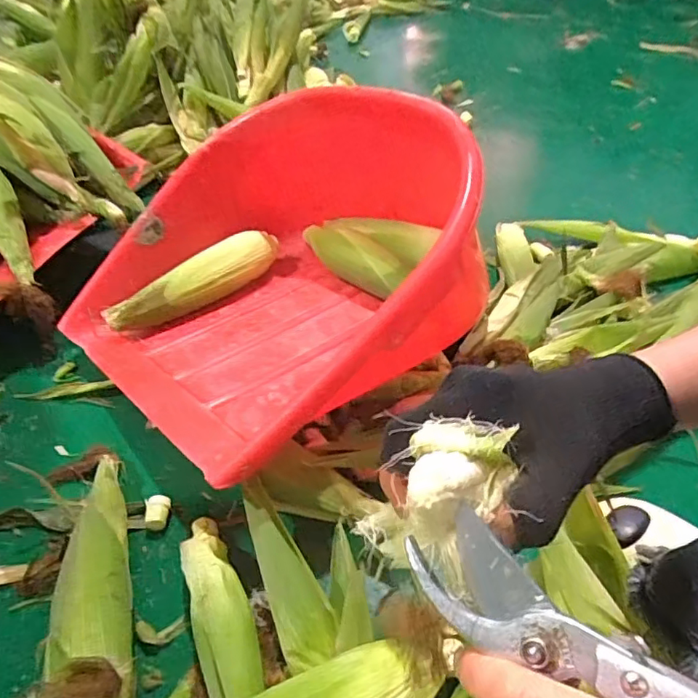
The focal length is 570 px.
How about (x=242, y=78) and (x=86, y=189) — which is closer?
(x=86, y=189)

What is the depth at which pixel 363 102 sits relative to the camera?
28.66 inches

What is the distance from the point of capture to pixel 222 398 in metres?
0.608

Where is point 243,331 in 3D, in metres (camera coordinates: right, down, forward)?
(-0.138, -0.019, 0.733)

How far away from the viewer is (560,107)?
124.6 cm

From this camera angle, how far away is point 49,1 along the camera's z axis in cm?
148.3

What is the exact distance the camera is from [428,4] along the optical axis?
1.840m

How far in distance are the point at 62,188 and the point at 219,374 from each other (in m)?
0.410

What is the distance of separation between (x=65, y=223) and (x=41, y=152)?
100 mm

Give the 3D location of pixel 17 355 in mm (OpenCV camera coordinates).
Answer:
(-461, 13, 778)

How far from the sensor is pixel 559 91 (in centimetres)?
130.9

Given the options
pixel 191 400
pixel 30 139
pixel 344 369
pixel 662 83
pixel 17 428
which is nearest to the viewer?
pixel 344 369

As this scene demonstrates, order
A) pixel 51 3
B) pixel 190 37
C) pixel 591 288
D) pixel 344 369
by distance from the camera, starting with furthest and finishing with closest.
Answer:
pixel 51 3 → pixel 190 37 → pixel 591 288 → pixel 344 369

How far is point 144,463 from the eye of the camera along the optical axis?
62.1 cm

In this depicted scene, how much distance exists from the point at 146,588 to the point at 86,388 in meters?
0.286

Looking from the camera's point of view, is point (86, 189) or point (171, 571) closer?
point (171, 571)

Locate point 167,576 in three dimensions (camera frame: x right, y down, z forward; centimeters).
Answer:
(-17.8, 22.2, 53.2)

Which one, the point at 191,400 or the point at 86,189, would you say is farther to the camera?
the point at 86,189

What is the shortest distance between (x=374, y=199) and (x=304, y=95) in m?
0.179

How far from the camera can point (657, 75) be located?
4.398 feet

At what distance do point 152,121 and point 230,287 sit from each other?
1.854ft

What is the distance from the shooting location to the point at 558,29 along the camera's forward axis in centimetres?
163.0

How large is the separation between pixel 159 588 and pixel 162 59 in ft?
3.236
